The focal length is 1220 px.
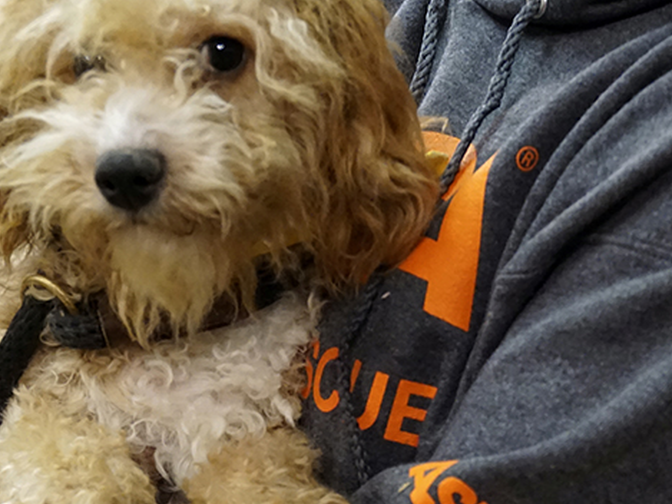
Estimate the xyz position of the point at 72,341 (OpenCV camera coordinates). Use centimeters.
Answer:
(-28, 10, 135)

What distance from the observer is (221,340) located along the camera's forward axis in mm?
1330

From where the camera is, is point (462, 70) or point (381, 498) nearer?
point (381, 498)

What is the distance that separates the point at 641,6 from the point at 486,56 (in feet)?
0.63

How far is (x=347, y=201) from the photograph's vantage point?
1223 mm

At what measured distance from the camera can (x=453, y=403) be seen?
3.67 ft

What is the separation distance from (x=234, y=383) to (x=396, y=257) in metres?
0.23

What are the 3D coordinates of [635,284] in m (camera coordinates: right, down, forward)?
(0.24, 0.03, 0.97)

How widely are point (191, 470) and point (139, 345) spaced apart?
15 centimetres

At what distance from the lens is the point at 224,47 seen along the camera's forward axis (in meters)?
1.24

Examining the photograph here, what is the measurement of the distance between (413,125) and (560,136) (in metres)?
0.19

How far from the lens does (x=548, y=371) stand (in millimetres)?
989

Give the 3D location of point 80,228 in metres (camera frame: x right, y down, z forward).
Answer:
(-0.24, -0.02, 1.20)

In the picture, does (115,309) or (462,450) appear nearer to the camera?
(462,450)

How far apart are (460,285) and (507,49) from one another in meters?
0.27

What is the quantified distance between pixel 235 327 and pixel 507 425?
421 mm

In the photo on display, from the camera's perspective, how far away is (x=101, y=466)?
1.30 metres

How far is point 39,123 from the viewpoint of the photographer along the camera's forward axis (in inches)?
50.1

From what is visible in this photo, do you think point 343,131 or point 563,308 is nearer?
point 563,308

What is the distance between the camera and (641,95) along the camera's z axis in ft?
3.44

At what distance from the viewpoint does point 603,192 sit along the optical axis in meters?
1.01
